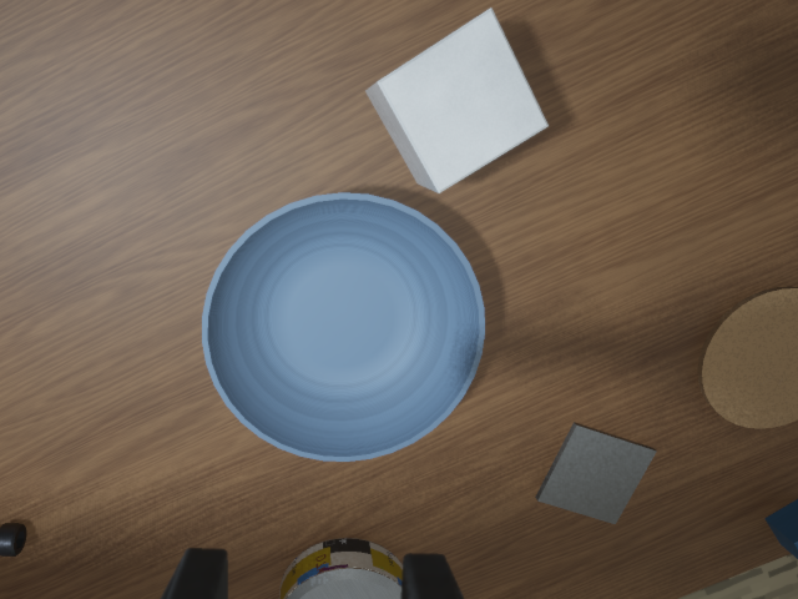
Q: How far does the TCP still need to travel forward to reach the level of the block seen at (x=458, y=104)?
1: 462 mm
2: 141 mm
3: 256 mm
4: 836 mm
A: 2
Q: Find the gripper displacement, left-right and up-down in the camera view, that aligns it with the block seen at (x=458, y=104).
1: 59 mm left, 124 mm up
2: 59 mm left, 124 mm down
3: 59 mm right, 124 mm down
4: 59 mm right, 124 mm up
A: 4
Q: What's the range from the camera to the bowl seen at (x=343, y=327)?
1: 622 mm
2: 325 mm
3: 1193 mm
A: 2
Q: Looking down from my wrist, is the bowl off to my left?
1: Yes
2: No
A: 2
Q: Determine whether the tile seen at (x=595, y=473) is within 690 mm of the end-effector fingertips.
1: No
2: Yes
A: 2
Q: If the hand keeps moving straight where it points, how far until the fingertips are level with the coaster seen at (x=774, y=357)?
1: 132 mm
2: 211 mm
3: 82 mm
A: 2
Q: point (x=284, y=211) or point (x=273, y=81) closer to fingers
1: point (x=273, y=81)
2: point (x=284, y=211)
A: 2
